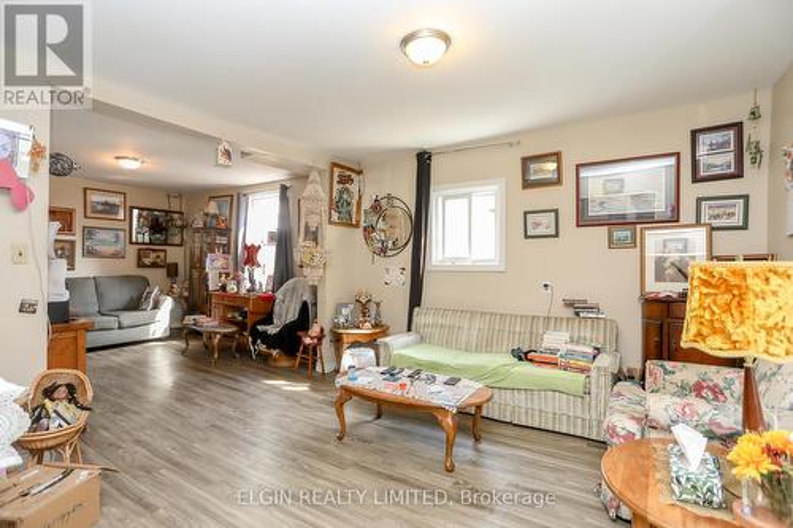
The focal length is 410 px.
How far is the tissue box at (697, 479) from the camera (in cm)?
118.8
